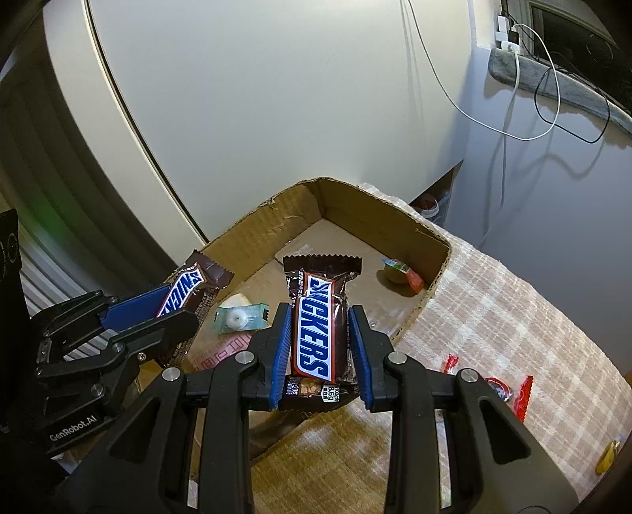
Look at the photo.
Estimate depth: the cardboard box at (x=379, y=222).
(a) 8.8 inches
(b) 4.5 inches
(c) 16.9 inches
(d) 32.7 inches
a
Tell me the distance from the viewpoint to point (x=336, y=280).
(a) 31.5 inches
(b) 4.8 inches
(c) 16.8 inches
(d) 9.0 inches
b
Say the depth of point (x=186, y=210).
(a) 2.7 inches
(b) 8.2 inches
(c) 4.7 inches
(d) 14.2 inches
b
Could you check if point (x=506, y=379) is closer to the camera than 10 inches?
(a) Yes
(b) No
a
